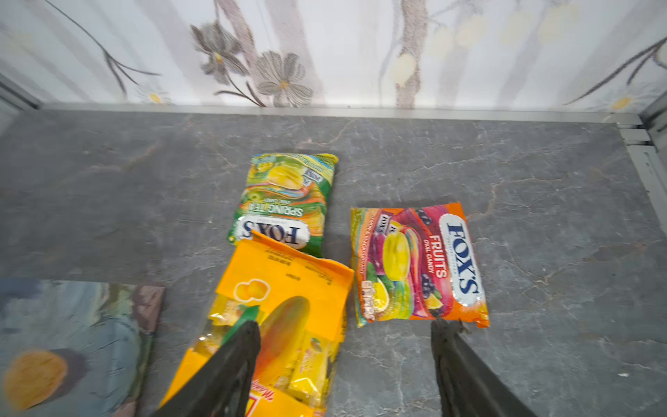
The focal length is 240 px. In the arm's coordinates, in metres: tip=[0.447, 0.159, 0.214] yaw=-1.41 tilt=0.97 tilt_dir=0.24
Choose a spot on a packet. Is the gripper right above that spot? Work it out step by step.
Packet: pixel (415, 268)
Spot straight below the gripper: (361, 335)
Error right in the picture ~ 0.063 m
Error up in the picture ~ 0.060 m
Picture right, in the arm's axes = (cos(yaw), sin(yaw)) = (cos(-1.41), sin(-1.41)) = (0.160, -0.987)
Picture up, in the arm's axes = (-sin(yaw), cos(yaw)) = (0.987, 0.160)
Move = error right * picture right + error up * picture up = 0.063 * (0.160, -0.987) + 0.060 * (0.987, 0.160) = (0.069, -0.053) m
New position = tip + move = (0.447, 0.159) + (0.069, -0.053) = (0.516, 0.106) m
Length of the move = sqrt(0.069**2 + (-0.053)**2) = 0.087 m
Lined up (within 0.02 m)? 0.087 >= 0.02, so no
